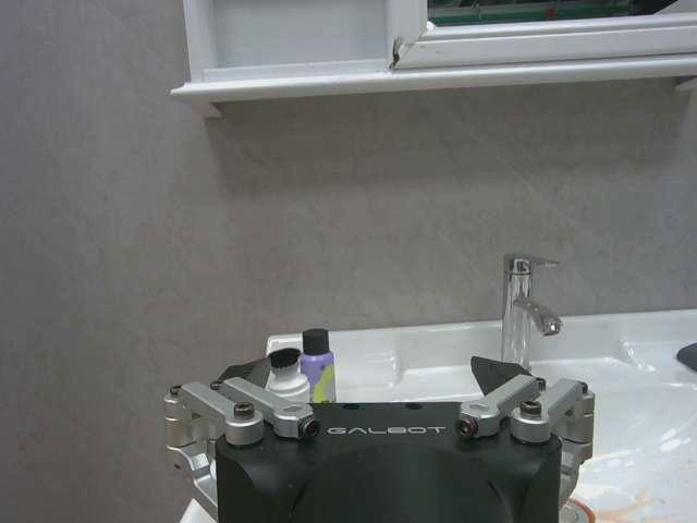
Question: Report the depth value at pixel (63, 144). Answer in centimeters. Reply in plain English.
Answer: The z-distance from the camera to pixel (63, 144) is 67.5 centimeters.

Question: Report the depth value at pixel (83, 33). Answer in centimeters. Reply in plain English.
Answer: The z-distance from the camera to pixel (83, 33) is 65.2 centimeters.

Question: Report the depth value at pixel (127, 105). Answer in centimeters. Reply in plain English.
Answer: The z-distance from the camera to pixel (127, 105) is 66.8 centimeters.

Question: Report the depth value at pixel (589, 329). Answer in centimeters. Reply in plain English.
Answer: The z-distance from the camera to pixel (589, 329) is 70.7 centimeters.

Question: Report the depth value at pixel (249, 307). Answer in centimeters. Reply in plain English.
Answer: The z-distance from the camera to pixel (249, 307) is 71.8 centimeters.

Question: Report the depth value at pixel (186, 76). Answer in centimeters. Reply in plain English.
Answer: The z-distance from the camera to pixel (186, 76) is 66.5 centimeters.

